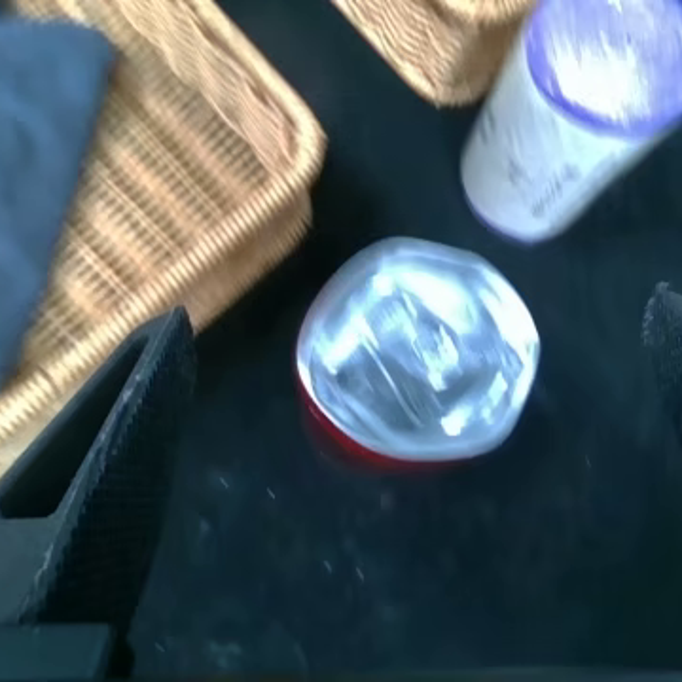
**Question:** Quick one: depth of the red soda can?
**Answer:** Close to 143 millimeters.

**Question:** In the real world, how wide is the red soda can?
**Answer:** My estimate is 56 millimeters.

